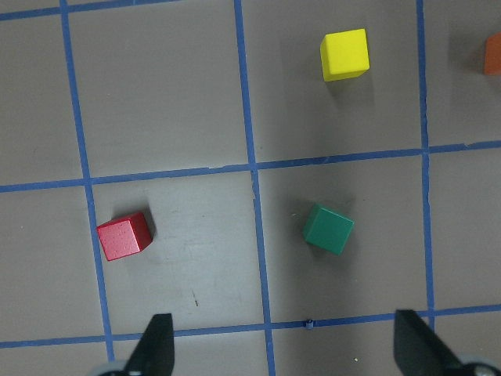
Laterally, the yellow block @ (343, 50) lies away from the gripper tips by 0.097 m to the right.
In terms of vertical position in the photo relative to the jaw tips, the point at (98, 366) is further down.
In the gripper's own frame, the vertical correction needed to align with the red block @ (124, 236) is 0.041 m down.
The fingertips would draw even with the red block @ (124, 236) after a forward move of 0.313 m.
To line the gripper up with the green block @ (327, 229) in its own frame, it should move 0.082 m to the right and 0.028 m down.
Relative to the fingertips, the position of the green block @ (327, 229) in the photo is higher.
